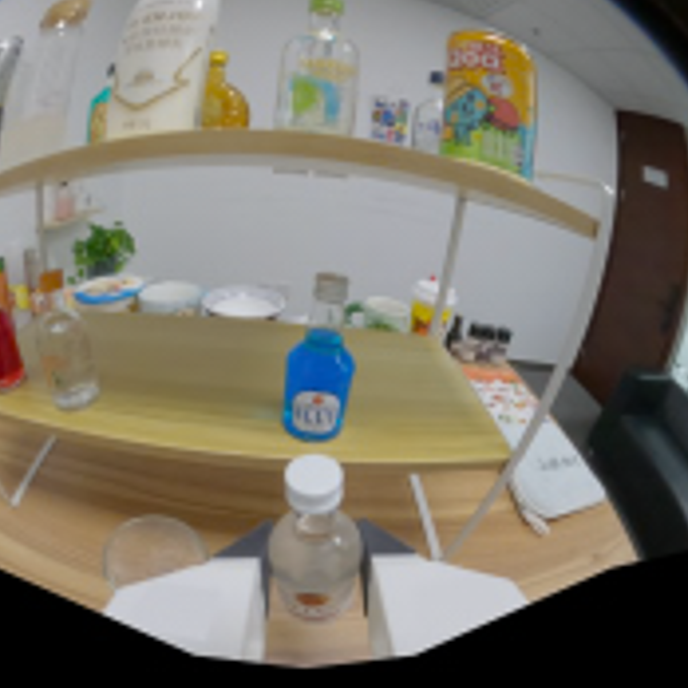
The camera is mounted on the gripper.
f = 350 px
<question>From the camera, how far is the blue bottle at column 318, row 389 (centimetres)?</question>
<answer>18.9 centimetres.</answer>
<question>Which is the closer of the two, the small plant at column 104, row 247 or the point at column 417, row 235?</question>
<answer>The small plant at column 104, row 247.</answer>
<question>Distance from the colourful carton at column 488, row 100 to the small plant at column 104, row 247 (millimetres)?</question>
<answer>1455 millimetres.</answer>
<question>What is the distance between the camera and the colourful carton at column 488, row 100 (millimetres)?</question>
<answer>127 millimetres.</answer>
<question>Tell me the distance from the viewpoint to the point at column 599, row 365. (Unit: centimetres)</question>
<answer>228.9 centimetres.</answer>
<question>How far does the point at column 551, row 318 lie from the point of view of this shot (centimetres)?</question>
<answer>236.1 centimetres.</answer>
